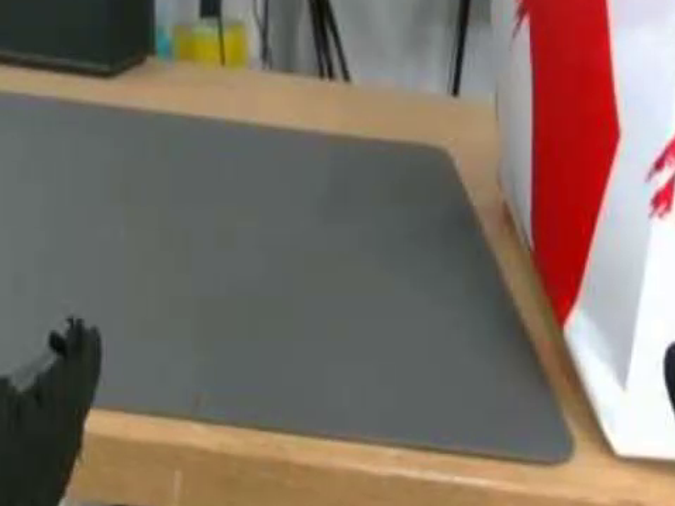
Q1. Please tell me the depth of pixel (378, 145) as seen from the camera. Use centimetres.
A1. 57.7 centimetres.

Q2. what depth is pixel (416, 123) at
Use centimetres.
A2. 68.0 centimetres.

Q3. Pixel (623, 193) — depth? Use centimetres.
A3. 23.2 centimetres.

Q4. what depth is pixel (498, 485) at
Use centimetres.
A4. 21.6 centimetres.

